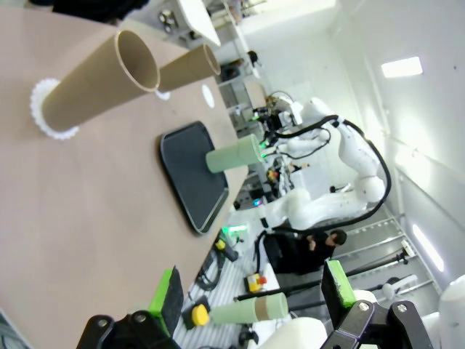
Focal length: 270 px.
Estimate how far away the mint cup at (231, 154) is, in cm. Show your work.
Real span: about 16.4 cm
Opposite edges: (206, 161), (258, 147)
Span in the image = sqrt((258 - 206)^2 + (161 - 147)^2) = 54 px
Depth = focal length * real span / span in the image = 270 * 16.4 / 54 = 82.0 cm
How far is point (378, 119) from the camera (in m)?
3.893
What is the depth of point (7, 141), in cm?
23.4
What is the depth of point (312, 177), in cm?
270.9
